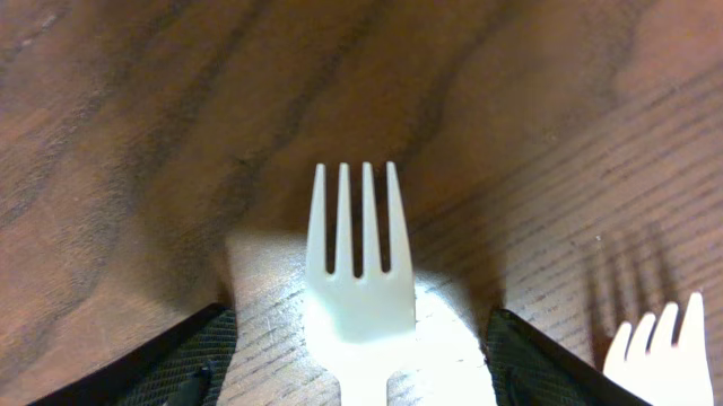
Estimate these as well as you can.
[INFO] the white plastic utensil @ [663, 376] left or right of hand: Right.
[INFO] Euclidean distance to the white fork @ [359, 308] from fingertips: 0.5 inches.
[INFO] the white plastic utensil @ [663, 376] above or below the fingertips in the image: Below.
